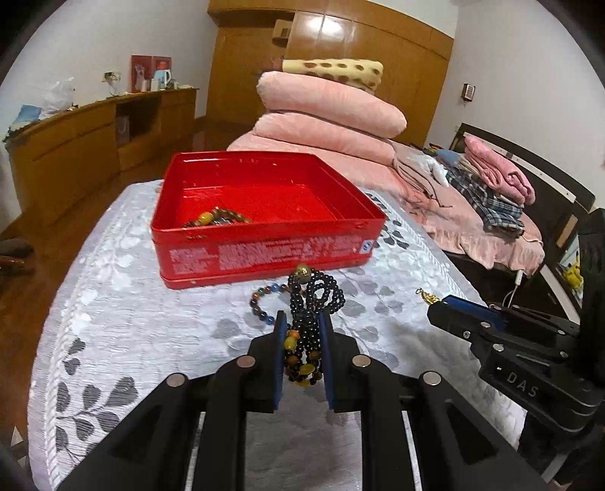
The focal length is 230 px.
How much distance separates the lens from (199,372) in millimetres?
147

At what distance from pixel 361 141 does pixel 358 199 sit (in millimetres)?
726

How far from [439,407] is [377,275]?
0.765 ft

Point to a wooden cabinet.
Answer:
(76, 144)

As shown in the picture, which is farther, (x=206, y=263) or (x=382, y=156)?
(x=382, y=156)

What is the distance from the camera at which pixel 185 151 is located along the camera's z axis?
186.6 centimetres

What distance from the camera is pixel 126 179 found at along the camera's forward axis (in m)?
1.270

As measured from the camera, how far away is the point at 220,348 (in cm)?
16.7

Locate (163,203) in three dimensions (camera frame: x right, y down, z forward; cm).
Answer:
(-14.9, -5.8, 21.2)

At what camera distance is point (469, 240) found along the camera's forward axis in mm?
870

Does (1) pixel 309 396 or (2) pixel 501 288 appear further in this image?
(2) pixel 501 288

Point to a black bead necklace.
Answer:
(316, 298)

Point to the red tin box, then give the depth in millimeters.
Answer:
(265, 249), 210 millimeters

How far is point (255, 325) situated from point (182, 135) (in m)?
2.683

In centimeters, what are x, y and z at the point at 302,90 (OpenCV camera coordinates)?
(-0.1, -65.6, 73.9)

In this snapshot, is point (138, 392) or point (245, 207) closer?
point (138, 392)

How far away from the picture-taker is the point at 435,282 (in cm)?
28.8

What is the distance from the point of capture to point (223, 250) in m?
0.193

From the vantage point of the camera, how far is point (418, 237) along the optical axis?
0.376m

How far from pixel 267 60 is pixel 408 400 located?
3982 millimetres
